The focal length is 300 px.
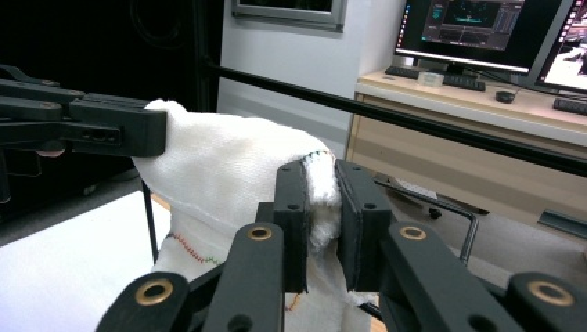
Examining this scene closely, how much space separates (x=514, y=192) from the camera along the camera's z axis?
3.752ft

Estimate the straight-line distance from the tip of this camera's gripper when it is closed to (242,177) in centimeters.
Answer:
3.7

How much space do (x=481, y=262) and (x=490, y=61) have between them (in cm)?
92.8

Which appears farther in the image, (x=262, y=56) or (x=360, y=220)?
(x=262, y=56)

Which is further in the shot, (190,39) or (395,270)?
(190,39)

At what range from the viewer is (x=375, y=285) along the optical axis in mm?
81

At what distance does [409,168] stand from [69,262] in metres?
1.256

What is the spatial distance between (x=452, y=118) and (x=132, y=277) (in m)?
1.154

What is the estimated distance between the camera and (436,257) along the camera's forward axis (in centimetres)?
6.0

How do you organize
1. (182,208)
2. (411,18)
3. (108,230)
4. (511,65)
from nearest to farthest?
(182,208), (108,230), (511,65), (411,18)

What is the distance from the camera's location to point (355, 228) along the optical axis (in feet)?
0.252

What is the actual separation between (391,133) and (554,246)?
1086mm

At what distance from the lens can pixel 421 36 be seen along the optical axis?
1.486 meters

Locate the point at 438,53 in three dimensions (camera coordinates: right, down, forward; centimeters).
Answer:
(71.4, -55.3, 147.0)

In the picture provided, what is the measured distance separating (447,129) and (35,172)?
0.941 metres

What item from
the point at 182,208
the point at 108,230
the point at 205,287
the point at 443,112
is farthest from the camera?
the point at 443,112

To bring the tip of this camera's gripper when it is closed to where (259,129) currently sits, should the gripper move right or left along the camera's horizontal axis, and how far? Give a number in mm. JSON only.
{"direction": "left", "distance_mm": 24}

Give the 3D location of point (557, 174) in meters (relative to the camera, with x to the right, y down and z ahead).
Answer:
(0.926, 0.033, 1.046)

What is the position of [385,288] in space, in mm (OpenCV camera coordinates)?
(23, 30, 74)

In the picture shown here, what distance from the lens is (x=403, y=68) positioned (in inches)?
57.47

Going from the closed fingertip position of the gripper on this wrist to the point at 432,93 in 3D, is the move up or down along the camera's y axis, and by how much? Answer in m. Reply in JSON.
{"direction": "up", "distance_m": 0.293}

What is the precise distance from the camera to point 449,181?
1271mm

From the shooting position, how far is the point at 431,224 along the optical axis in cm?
161.9

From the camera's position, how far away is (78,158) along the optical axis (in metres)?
1.481

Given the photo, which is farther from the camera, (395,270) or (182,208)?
(182,208)

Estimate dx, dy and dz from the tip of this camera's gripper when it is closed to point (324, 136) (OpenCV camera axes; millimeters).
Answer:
(148, -153, 1383)

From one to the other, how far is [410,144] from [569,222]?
0.611 meters
